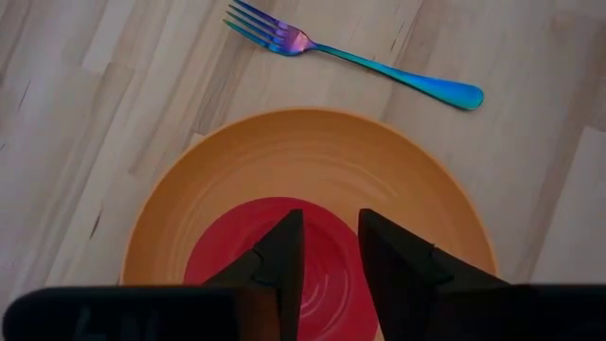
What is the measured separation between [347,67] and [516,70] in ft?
0.41

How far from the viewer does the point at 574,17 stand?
227mm

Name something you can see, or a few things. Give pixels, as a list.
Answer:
- cup [238,247]

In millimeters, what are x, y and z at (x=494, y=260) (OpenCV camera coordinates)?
(116, 53, 187)

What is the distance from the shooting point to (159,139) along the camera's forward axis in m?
0.25

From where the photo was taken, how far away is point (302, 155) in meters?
0.23

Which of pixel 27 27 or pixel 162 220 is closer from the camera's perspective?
pixel 162 220

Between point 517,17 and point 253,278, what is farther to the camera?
point 517,17

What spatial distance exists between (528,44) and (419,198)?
145 mm

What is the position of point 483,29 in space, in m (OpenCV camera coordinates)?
(0.136, -0.110, 0.232)

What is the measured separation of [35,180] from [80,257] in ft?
0.25

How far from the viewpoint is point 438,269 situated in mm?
64

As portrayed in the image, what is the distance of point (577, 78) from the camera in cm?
22.4

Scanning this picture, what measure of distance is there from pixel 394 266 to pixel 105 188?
10.01 inches

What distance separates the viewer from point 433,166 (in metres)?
0.20

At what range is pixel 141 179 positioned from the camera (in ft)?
0.81

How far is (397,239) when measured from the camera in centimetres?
8.0

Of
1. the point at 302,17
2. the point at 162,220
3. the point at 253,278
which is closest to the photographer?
the point at 253,278
